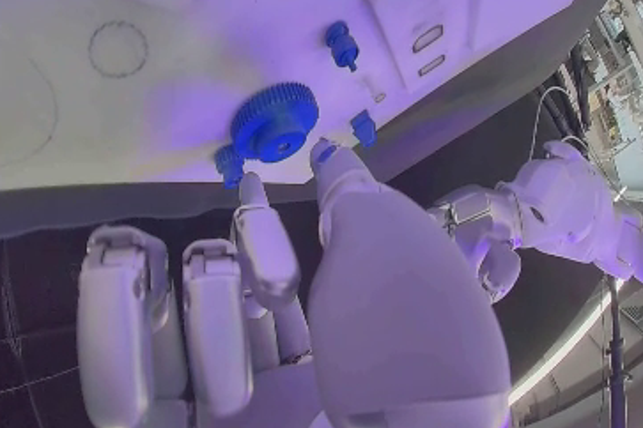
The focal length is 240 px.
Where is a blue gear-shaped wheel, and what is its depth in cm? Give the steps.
Pixel: (275, 122)
Endpoints: (241, 156), (309, 88)
Apparent size = sqrt((309 - 241)^2 + (156 - 88)^2) = 96 px
Real size ≈ 5.7 cm
Distance from the camera = focal length * real size / apparent size = 240 * 5.7 / 96 = 14.2 cm
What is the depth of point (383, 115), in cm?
24.0
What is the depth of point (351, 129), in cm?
24.0
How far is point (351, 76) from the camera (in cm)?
15.7
